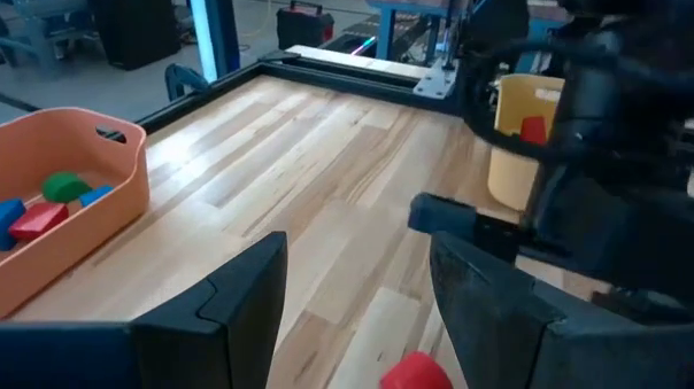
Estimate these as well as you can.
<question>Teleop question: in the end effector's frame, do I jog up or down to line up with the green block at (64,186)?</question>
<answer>Go down.</answer>
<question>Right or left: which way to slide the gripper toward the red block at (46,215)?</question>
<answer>I'm going with left.</answer>
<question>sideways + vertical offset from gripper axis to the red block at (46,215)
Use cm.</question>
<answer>You'd move 26.6 centimeters left and 8.3 centimeters down.</answer>
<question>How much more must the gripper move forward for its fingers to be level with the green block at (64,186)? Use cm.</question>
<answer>About 24.0 centimeters, forward only.</answer>
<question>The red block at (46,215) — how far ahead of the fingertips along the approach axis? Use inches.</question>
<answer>8.1 inches ahead.</answer>
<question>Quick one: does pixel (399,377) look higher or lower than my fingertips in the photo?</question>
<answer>Pixel (399,377) is lower in the photo.</answer>
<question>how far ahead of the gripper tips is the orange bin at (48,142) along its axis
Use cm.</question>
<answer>Still 27.6 centimeters.</answer>
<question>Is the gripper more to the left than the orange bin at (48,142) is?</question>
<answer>Nope</answer>
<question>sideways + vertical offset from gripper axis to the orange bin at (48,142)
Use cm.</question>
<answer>You'd move 30.0 centimeters left and 3.3 centimeters down.</answer>
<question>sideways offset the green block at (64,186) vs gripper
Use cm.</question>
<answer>Close to 26.8 centimeters left.</answer>
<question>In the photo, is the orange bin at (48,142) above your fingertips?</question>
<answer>Yep.</answer>
